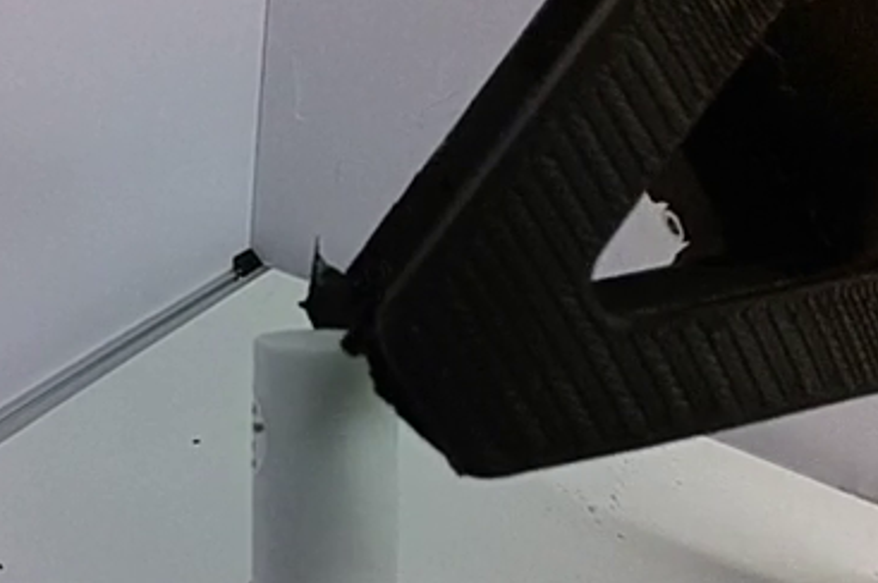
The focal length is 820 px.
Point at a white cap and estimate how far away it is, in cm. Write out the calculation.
Location: (324, 452)
Opposite edges: (255, 480), (396, 482)
Span in the image = √((396 - 255)² + (482 - 480)²) = 141 px
Physical span ≈ 1.4 cm
Depth = focal length × physical span / span in the image = 820 × 1.4 / 141 = 8.1 cm
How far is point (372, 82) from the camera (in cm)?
75.9
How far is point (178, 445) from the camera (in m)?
0.617
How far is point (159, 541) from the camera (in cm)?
52.8
